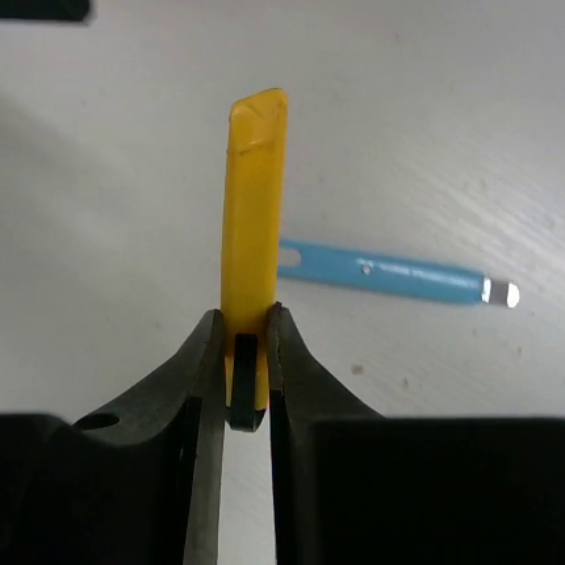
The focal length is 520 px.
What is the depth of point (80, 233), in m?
0.283
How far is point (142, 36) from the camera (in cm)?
28.6
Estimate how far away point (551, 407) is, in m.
0.250
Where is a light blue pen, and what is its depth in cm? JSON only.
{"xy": [302, 262], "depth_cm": 25.8}
